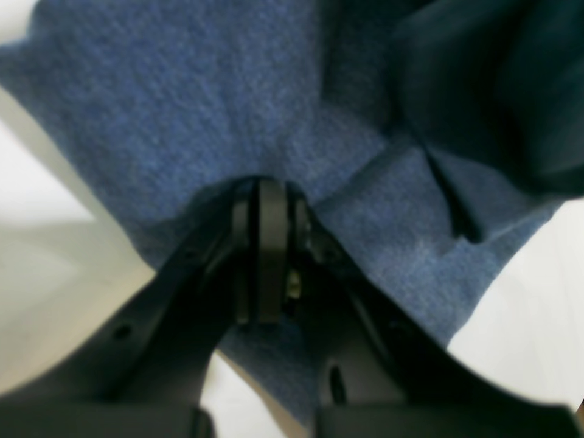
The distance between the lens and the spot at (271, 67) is 11 cm.
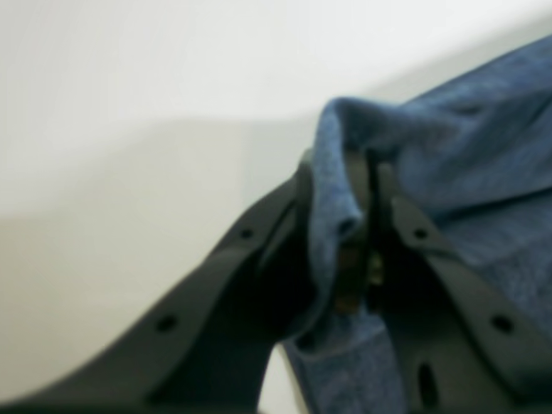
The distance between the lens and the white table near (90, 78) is 16 cm.
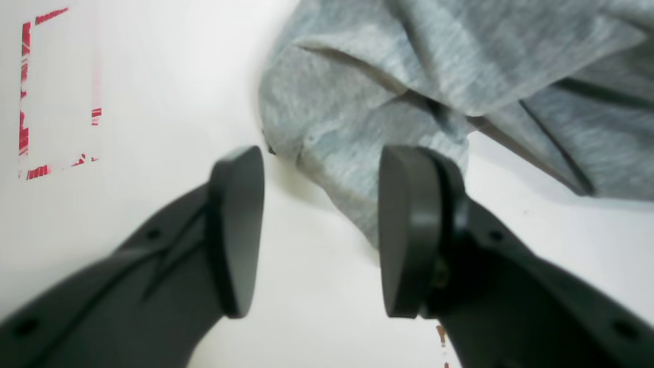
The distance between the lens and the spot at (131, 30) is 33 cm.
